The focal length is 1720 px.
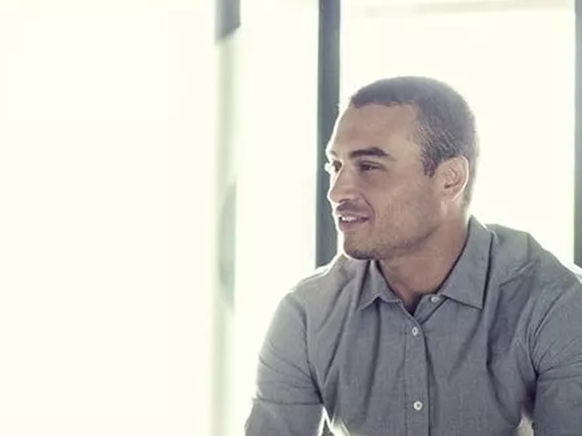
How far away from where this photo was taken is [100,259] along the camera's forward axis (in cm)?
417

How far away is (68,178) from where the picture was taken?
4.20 m

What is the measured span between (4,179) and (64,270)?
0.27 metres

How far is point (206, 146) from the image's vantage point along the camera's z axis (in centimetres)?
407

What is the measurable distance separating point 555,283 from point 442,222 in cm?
21

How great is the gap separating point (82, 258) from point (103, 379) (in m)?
0.30

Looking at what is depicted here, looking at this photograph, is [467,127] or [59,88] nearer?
[467,127]

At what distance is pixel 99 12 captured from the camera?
4220mm

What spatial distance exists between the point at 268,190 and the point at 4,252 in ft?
2.24

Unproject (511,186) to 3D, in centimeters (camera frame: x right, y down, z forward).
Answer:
(51, -7, 407)

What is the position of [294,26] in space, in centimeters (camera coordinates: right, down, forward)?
(1, -45, 405)

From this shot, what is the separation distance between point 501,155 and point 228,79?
0.66 m

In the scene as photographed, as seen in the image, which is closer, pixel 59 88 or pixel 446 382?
pixel 446 382

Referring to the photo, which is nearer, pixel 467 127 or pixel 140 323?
pixel 467 127

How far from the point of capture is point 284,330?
105 inches

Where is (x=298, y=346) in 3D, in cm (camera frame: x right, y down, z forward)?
(1, 20, 265)

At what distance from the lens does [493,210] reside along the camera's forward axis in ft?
13.4

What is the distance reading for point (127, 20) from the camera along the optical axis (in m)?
4.20

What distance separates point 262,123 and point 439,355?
156cm

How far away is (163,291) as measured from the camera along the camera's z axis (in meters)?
4.10

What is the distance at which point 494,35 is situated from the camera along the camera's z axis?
161 inches
